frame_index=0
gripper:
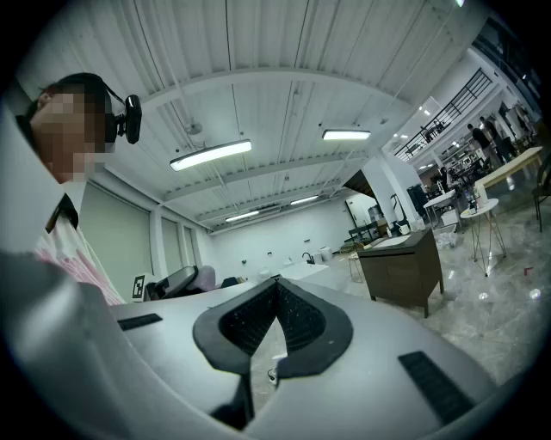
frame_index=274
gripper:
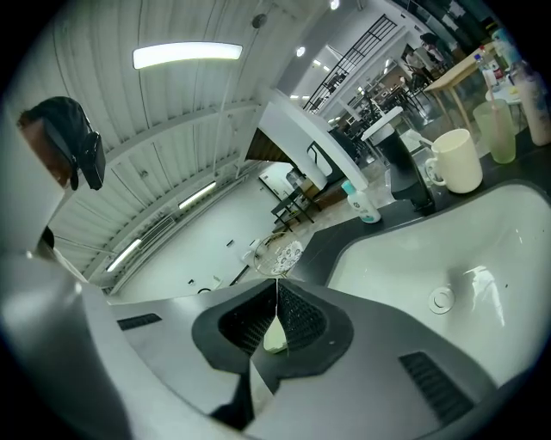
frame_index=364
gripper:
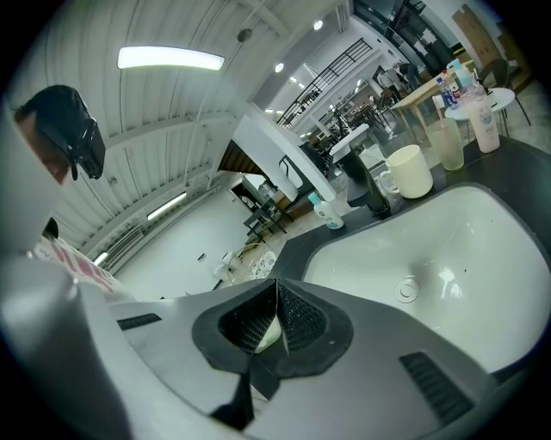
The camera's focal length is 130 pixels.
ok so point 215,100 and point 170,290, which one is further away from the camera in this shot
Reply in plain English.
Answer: Point 170,290 is deeper.
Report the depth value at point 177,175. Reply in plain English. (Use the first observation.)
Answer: That's 1.99 metres.
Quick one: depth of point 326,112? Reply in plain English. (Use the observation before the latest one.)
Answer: That's 5.76 metres.
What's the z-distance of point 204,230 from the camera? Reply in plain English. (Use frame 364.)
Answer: 3.87 metres, roughly.
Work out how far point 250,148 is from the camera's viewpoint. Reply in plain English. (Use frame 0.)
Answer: 1.67 metres, roughly.
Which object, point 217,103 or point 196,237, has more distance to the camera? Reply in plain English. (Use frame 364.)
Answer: Point 196,237, I'd say.
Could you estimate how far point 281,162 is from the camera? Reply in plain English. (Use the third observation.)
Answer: It's roughly 2.92 metres from the lens.
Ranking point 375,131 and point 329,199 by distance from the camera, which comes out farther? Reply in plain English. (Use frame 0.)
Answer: I think point 329,199.
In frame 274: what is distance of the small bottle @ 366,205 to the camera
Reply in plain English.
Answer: Somewhere near 0.27 metres.
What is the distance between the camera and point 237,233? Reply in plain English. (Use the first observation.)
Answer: The camera is 4.90 metres from point 237,233.
